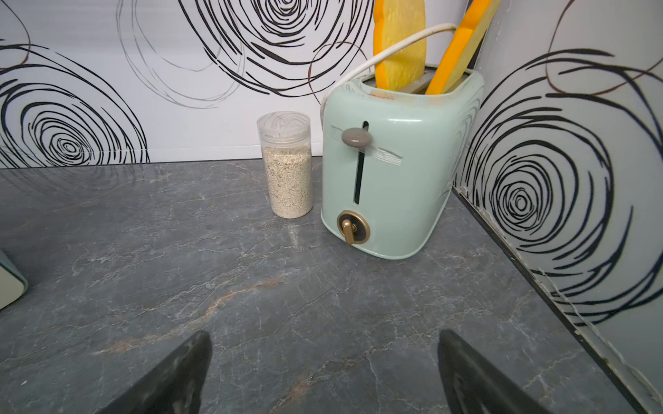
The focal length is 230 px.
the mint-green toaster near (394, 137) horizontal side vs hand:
Right
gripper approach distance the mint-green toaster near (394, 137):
12.1 centimetres
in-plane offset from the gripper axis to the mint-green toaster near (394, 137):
5.3 centimetres right, then 5.2 centimetres up
